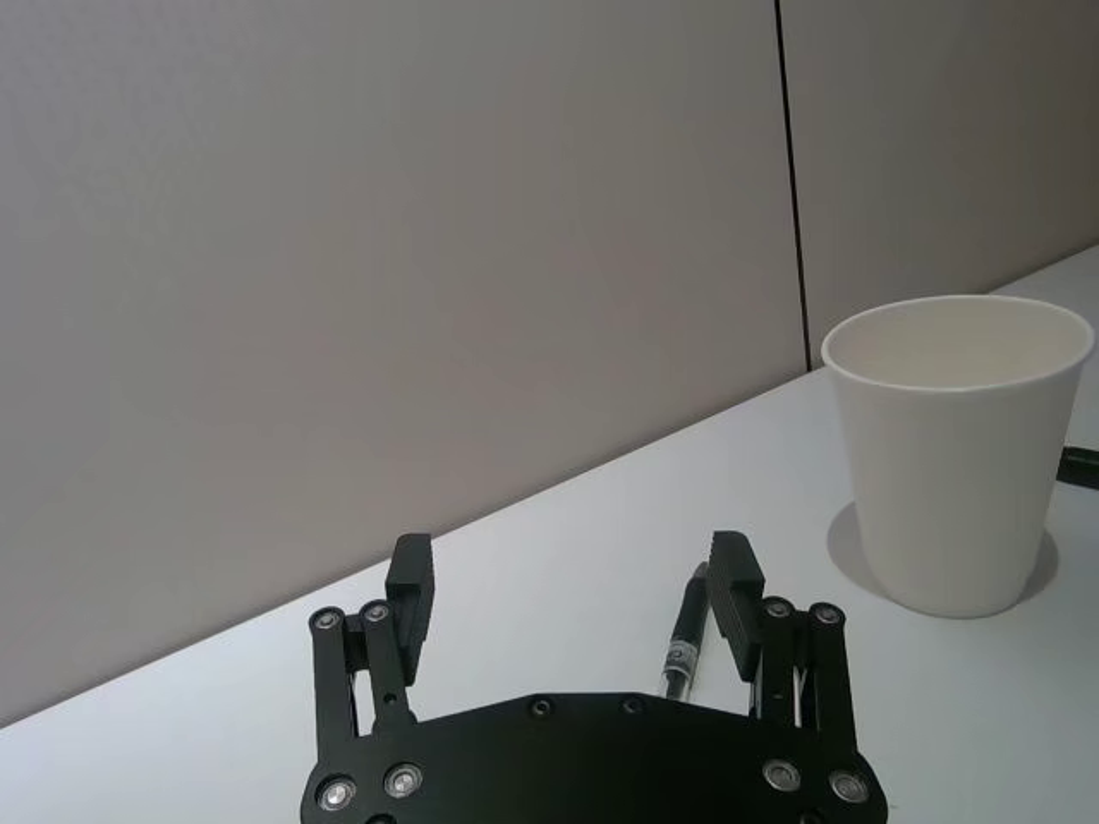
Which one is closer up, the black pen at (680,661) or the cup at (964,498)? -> the cup
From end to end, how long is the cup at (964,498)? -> 0.127 metres
